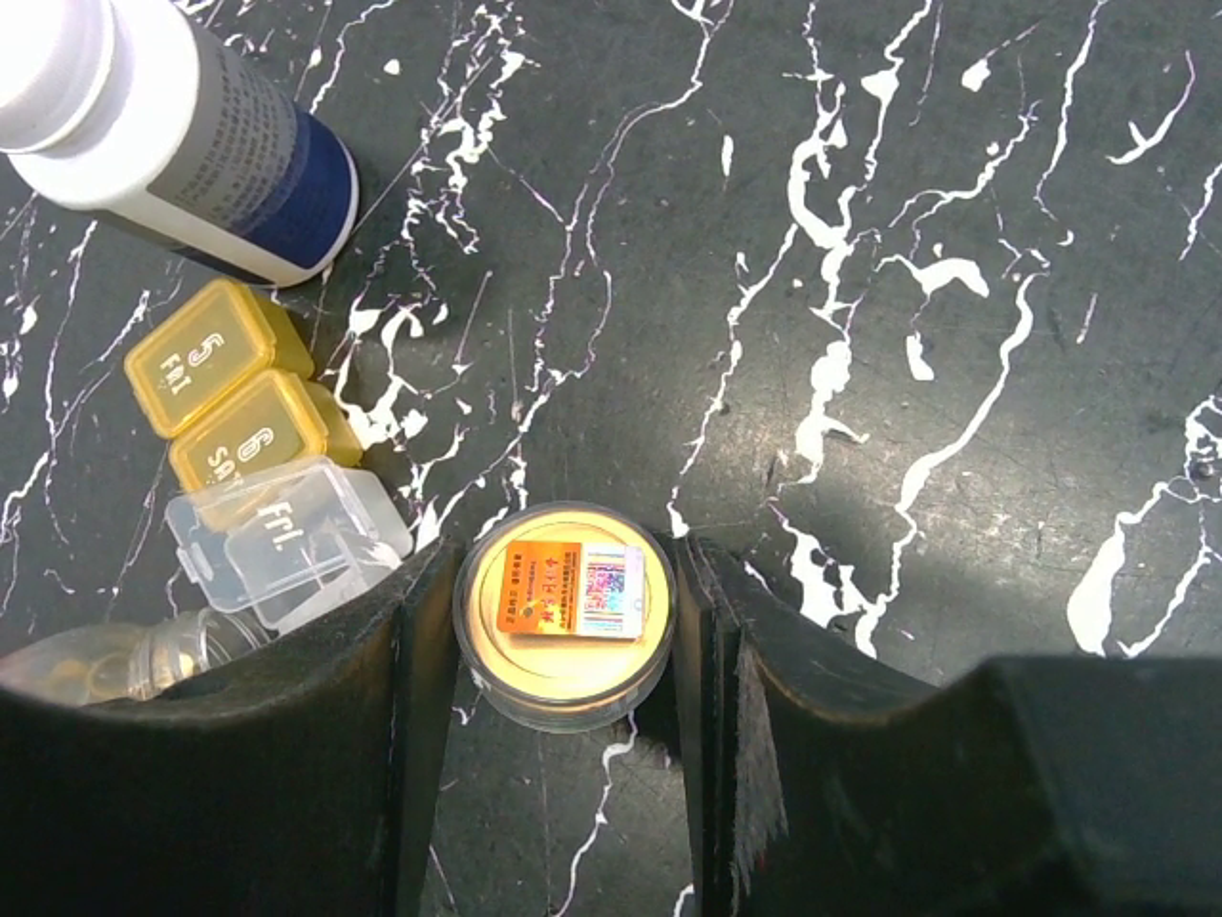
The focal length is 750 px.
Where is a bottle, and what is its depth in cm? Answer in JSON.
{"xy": [138, 123], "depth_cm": 15.0}
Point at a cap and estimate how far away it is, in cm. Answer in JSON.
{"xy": [58, 42], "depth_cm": 13.3}
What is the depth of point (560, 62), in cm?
20.1
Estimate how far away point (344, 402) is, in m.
0.21
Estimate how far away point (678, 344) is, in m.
0.19
